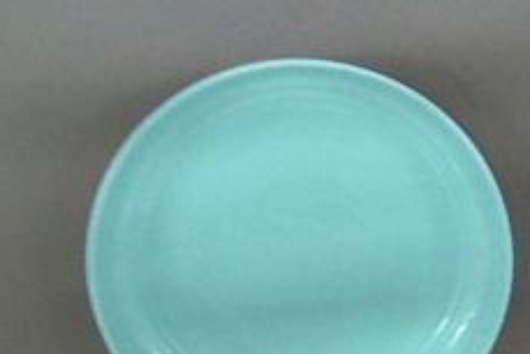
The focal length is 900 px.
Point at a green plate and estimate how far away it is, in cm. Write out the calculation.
Location: (299, 244)
Endpoints: (86, 260), (510, 260)
Span in pixels = 510 − 86 = 424 px
Physical span ≈ 19.7 cm
Distance = focal length × physical span / span in pixels = 900 × 19.7 / 424 = 41.8 cm
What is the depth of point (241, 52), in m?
0.41
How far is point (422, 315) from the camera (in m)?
0.45
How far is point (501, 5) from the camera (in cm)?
41.4
